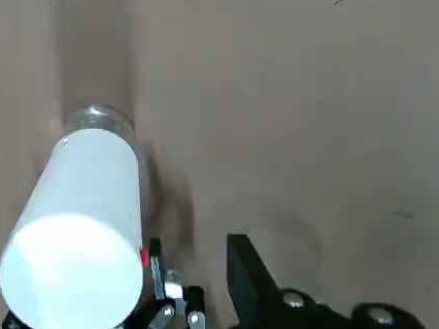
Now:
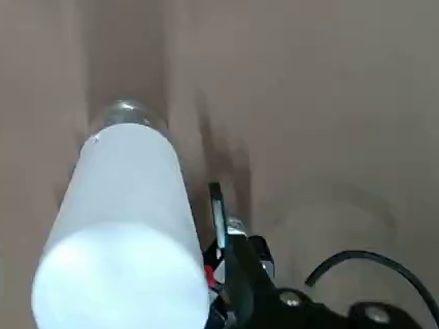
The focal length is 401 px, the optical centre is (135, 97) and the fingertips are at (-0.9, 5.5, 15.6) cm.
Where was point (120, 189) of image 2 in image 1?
[78, 187]
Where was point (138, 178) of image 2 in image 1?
[95, 179]
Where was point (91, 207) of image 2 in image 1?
[53, 201]
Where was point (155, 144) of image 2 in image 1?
[116, 149]
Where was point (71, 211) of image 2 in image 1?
[39, 201]
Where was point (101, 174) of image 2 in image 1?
[64, 175]
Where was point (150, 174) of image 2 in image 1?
[107, 176]
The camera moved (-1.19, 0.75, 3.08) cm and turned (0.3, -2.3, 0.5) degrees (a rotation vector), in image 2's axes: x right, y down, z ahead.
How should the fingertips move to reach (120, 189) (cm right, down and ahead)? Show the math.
In image 1: (78, 187)
Lens distortion: small
Corrected for the turn = (78, 187) rotated by (-0.3, 2.3, -0.5) degrees = (95, 189)
Shift in x = 95 - 120 = -25 px
Pixels from centre = 95 - 135 = -40 px
Depth = (focal length · move right - pixels from centre · move ahead) / shift = (401 · (-1.19) - (-40) · 3.08) / (-25) = (-477.19 - (-123.2)) / (-25) = -353.99 / (-25) = 14.2 cm
Right of the camera = (x - centre x) · depth / focal length = (120 - 135) · 14.2 / 401 = -0.5 cm
Down from the camera = (y - centre y) · depth / focal length = (189 - 97) · 14.2 / 401 = 3.3 cm
Offset = (right, down, depth) - fingertips = (-0.5, 3.3, 14.2) - (-0.9, 5.5, 15.6) = (0.4, -2.2, -1.4) cm
Would the fingertips close on that exact spot? no
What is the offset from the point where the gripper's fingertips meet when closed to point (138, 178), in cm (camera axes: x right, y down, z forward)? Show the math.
In image 1: (95, 179)
Lens distortion: small
Corrected for the turn = (95, 179) rotated by (-0.3, 2.3, -0.5) degrees = (112, 181)
Shift in x = 112 - 138 = -26 px
Pixels from centre = 112 - 135 = -23 px
Depth = (focal length · move right - pixels from centre · move ahead) / shift = (401 · (-1.19) - (-23) · 3.08) / (-26) = (-477.19 - (-70.84)) / (-26) = -406.35 / (-26) = 15.6 cm
Right of the camera = (x - centre x) · depth / focal length = (138 - 135) · 15.6 / 401 = 0.1 cm
Down from the camera = (y - centre y) · depth / focal length = (178 - 97) · 15.6 / 401 = 3.2 cm
Offset = (right, down, depth) - fingertips = (0.1, 3.2, 15.6) - (-0.9, 5.5, 15.6) = (1.0, -2.3, 0.0) cm
Would the fingertips close on that exact spot? no
